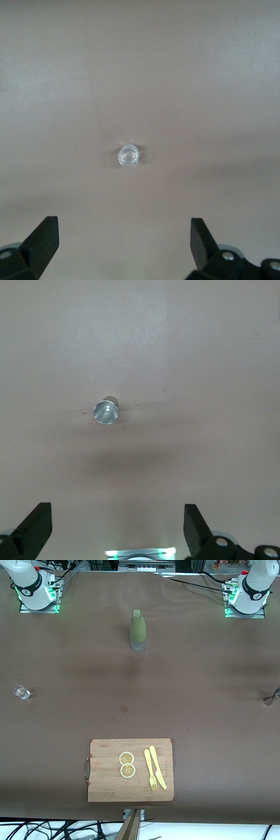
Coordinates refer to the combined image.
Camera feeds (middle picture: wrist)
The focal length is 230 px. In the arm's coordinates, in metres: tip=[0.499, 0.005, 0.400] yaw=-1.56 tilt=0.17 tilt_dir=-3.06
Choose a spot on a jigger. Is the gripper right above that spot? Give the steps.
Jigger: pixel (104, 410)
Where the gripper would land: (126, 405)
Gap right in the image ≈ -0.042 m
Gap up in the image ≈ 0.011 m, ignoring height (the point only appears below the landing spot because of the viewpoint)
Image right, in the arm's axes = (cos(yaw), sin(yaw)) = (cos(-1.56), sin(-1.56)) = (0.011, -1.000)
Image up, in the arm's axes = (-sin(yaw), cos(yaw)) = (1.000, 0.011)
Move = gap right × image right + gap up × image up = -0.042 × (0.011, -1.000) + 0.011 × (1.000, 0.011) = (0.011, 0.042) m
Target = tip + move = (0.499, 0.005) + (0.011, 0.042) = (0.510, 0.047) m
Length of the move = √(0.011² + 0.042²) = 0.043 m
Lined up (within 0.02 m)? 0.043 ≥ 0.02, so no
